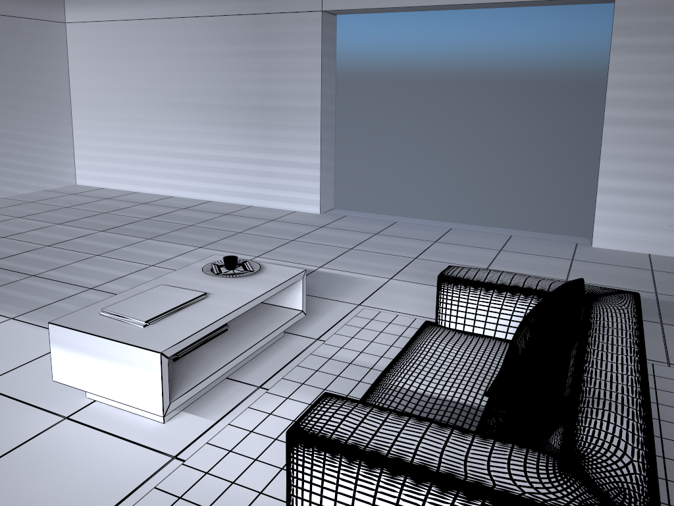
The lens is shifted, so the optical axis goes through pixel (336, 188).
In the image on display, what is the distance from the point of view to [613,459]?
4.67 feet

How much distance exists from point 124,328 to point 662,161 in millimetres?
4585

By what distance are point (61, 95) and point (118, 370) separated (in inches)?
256

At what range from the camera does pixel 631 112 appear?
507 centimetres

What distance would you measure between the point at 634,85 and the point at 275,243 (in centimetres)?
346

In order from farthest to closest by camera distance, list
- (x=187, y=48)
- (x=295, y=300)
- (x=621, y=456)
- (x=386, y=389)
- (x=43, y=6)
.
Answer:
1. (x=43, y=6)
2. (x=187, y=48)
3. (x=295, y=300)
4. (x=386, y=389)
5. (x=621, y=456)

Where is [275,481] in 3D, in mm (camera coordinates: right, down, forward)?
(-227, 1080, 2136)

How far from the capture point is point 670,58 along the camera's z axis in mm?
4887

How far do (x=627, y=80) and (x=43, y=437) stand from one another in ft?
16.4

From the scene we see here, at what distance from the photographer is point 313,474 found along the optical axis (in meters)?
1.51

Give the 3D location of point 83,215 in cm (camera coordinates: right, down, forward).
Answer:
(-278, 29, 637)

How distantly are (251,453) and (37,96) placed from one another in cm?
676

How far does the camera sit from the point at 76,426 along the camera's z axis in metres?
2.47

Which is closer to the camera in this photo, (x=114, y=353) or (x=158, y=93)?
(x=114, y=353)

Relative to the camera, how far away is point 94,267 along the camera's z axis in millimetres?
4573

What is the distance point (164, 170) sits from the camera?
24.6 feet

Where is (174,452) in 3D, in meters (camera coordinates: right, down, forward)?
(-0.65, 1.05, 2.30)

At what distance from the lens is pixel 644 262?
16.2 feet

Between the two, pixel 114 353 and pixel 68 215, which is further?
pixel 68 215

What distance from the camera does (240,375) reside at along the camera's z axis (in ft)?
9.58

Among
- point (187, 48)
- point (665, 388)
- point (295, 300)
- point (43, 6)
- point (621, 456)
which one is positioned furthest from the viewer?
point (43, 6)

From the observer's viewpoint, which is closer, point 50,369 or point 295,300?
point 50,369

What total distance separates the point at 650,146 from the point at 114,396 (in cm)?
466
